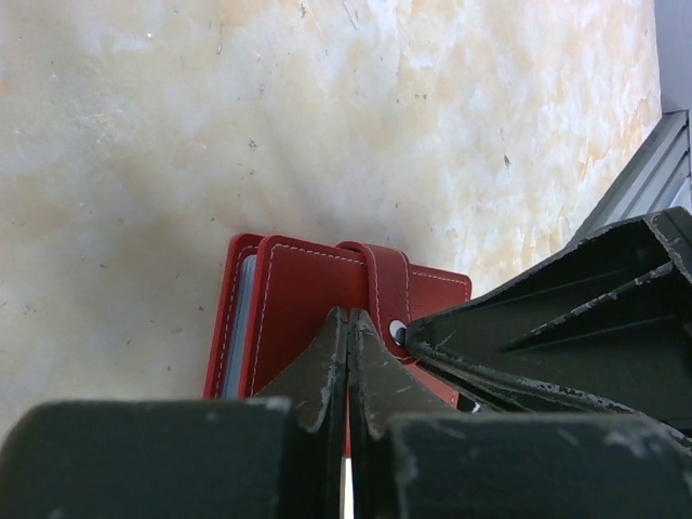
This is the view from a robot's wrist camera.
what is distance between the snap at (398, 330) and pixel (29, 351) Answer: 0.106 m
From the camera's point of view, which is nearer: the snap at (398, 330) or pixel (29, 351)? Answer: pixel (29, 351)
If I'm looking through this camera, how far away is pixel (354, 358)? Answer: 0.103 m
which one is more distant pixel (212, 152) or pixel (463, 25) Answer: pixel (463, 25)
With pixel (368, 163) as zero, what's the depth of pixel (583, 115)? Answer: 0.133 m
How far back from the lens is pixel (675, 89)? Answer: 0.480 m
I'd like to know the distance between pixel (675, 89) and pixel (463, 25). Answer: 0.396 m
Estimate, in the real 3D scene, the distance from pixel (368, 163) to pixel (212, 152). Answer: 0.066 m
